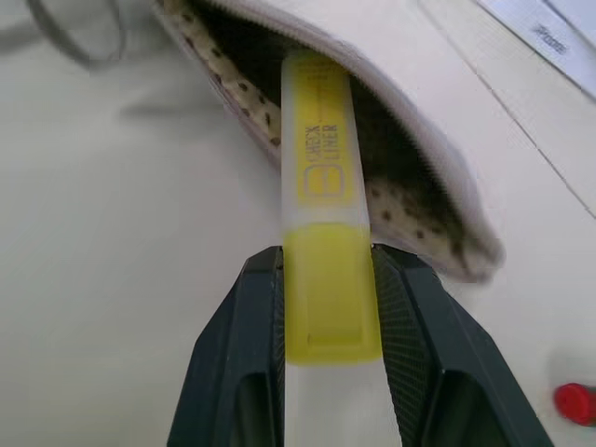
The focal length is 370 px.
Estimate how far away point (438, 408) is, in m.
0.06
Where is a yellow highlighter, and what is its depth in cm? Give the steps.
Position in the image: (326, 213)
Edge pixels: (282, 208), (366, 205)
Span in the image = √((366 − 282)² + (208 − 205)²) = 84 px
Actual span ≈ 2.3 cm
Depth = focal length × actual span ÷ span in the image = 370 × 2.3 ÷ 84 = 10.1 cm
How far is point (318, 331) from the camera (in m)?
0.09
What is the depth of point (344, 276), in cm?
9.2
